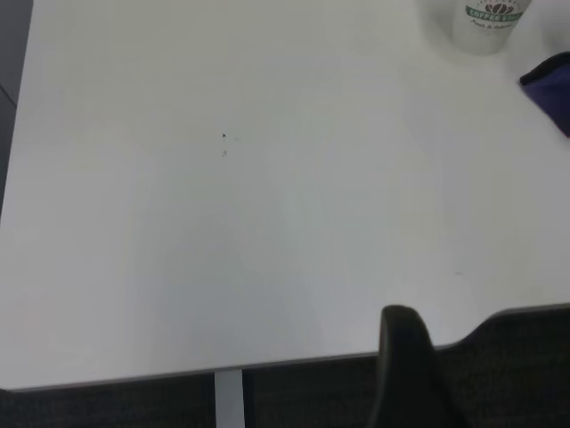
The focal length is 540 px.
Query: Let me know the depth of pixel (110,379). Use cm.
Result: 47.8 centimeters.
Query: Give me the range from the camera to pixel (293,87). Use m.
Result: 0.602 meters.
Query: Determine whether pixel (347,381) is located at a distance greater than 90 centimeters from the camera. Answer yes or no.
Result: Yes.
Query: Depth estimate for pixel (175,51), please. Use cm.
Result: 62.9 centimeters.
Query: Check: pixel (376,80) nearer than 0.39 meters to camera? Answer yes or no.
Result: No.
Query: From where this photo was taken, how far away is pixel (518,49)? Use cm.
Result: 61.2 centimeters.
